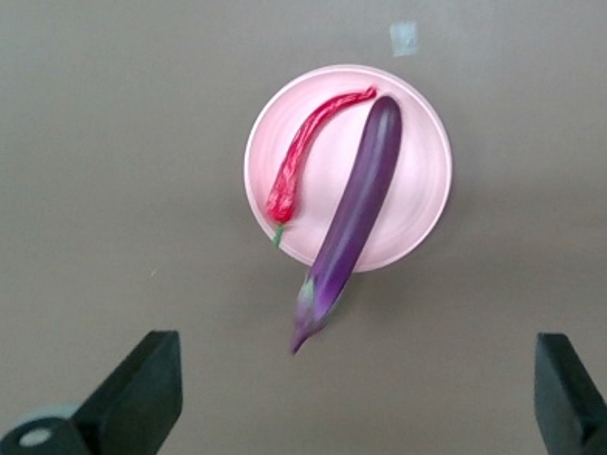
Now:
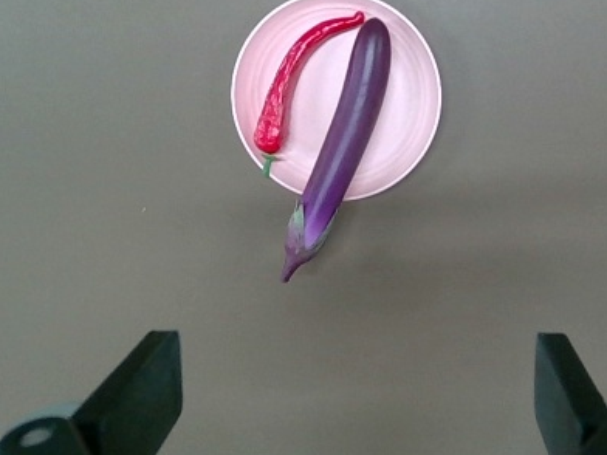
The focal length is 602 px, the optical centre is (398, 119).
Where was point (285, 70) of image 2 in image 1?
[298, 142]
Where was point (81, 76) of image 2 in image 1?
[96, 142]
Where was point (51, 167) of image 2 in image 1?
[63, 231]
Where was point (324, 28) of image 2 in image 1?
[337, 102]
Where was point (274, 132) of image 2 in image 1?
[286, 202]
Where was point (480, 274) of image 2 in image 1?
[486, 344]
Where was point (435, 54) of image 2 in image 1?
[447, 128]
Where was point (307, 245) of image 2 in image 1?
[316, 317]
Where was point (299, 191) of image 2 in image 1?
[309, 261]
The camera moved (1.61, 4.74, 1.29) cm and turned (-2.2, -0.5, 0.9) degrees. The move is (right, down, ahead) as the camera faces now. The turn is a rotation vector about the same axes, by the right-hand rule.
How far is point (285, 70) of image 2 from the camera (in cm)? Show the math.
In image 1: (298, 142)
Lens distortion: small
Without the rotation = (298, 142) rotated by (2.2, 0.5, -0.9) degrees = (304, 120)
Parallax in y = 120 - 70 = 50 px
Pixels from centre = 120 - 119 = 1 px
Depth = (focal length · move down - pixels from centre · move ahead) / parallax = (602 · 4.74 - 1 · 1.29) / 50 = (2853.48 - 1.29) / 50 = 2852.19 / 50 = 57.0 cm
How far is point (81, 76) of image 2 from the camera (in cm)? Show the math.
In image 1: (96, 142)
Lens distortion: small
Without the rotation = (96, 142) rotated by (2.2, 0.5, -0.9) degrees = (103, 123)
Parallax in y = 123 - 76 = 47 px
Pixels from centre = 123 - 119 = 4 px
Depth = (focal length · move down - pixels from centre · move ahead) / parallax = (602 · 4.74 - 4 · 1.29) / 47 = (2853.48 - 5.16) / 47 = 2848.32 / 47 = 60.6 cm
